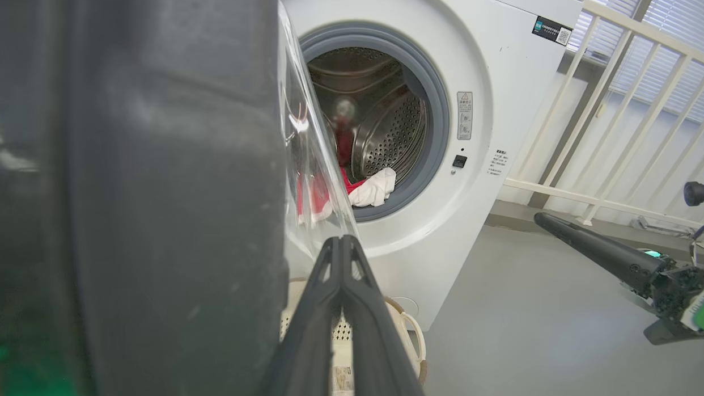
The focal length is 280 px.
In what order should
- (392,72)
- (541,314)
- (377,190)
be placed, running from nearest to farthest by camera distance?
(377,190) → (392,72) → (541,314)

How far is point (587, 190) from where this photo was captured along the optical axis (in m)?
1.374

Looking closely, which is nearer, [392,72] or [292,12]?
[292,12]

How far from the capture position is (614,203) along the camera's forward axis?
136.8cm

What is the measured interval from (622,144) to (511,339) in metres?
1.154

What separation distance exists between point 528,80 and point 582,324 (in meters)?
0.850

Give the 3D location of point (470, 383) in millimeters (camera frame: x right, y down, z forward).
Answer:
(255, 402, 601)

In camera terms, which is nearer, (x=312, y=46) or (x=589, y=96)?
(x=312, y=46)

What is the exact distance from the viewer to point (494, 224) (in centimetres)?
137.1

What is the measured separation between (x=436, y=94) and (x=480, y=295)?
2.302 feet

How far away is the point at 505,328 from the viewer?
77.5 cm

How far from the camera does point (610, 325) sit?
0.877m

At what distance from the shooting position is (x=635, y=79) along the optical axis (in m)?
1.103

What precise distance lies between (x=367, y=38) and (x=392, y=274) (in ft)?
1.419

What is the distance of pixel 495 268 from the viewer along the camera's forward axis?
1.032 meters

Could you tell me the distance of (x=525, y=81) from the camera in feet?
1.376

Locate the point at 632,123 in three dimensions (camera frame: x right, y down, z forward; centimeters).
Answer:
(125.8, -33.4, 120.3)

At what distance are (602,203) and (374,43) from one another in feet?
5.154

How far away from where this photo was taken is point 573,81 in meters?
1.162

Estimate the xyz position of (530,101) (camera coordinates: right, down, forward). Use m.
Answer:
(0.281, -0.152, 0.434)

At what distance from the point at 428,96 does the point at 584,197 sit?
1.388 m

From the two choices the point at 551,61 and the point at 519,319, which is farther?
the point at 519,319

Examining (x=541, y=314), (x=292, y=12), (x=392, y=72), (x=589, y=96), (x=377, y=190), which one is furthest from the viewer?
(x=589, y=96)
